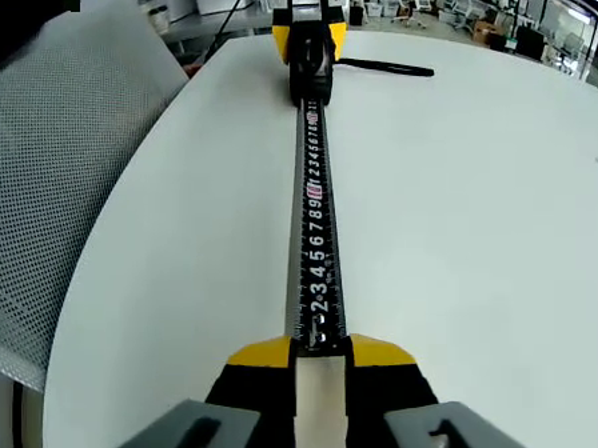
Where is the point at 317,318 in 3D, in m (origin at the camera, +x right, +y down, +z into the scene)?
(0.008, 0.045, 0.130)

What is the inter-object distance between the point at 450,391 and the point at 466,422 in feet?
0.28

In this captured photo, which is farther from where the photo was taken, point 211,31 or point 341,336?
point 211,31

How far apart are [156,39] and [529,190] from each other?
508mm

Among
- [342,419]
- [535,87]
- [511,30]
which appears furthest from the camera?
[511,30]

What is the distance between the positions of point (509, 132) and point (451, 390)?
0.939 feet

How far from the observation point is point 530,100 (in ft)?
1.02

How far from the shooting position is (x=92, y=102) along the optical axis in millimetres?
232

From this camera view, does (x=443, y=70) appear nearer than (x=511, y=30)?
Yes

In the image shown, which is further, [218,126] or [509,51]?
[509,51]

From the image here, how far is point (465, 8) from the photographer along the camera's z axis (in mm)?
3025

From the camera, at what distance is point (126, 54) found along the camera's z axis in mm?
269

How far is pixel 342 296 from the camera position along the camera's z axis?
137mm

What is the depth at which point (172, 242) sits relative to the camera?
183 millimetres

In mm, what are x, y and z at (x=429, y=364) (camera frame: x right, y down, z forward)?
(66, 75, 124)

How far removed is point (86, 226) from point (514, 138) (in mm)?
468

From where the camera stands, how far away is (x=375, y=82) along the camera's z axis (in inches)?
12.66

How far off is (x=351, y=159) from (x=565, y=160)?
270 millimetres

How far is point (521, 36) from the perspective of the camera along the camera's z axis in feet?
8.71

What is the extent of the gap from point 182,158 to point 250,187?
3.33 inches

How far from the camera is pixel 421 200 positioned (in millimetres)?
193

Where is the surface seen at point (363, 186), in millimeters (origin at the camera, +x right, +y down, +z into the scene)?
(48, -28, 205)

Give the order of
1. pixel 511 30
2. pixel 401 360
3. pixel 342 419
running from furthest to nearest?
pixel 511 30 > pixel 342 419 > pixel 401 360
